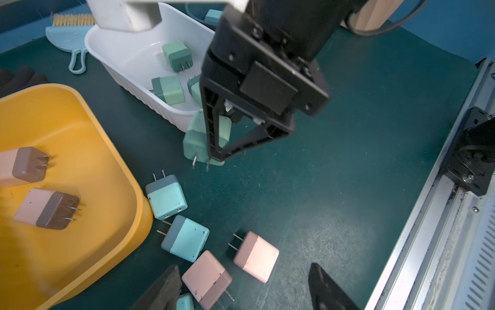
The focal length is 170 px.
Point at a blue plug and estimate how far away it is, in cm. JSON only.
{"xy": [165, 197], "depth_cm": 22.0}
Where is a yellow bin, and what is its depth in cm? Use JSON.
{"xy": [139, 193], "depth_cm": 18.0}
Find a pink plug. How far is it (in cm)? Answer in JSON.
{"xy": [206, 279], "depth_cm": 19.4}
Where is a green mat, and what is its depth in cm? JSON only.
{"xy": [348, 174], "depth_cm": 28.4}
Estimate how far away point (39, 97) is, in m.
0.229
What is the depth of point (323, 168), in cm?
28.4
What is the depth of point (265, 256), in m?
0.206
